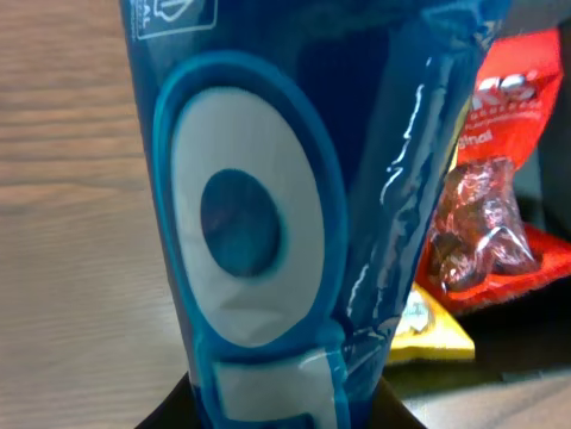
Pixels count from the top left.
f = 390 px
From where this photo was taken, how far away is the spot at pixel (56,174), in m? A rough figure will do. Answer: 0.25 m
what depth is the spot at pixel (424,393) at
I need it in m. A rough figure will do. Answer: 0.19 m
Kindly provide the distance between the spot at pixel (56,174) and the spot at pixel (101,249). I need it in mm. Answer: 56 mm
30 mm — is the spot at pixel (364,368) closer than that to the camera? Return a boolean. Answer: False
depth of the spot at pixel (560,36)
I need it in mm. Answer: 200 mm
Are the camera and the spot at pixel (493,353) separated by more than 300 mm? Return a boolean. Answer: False
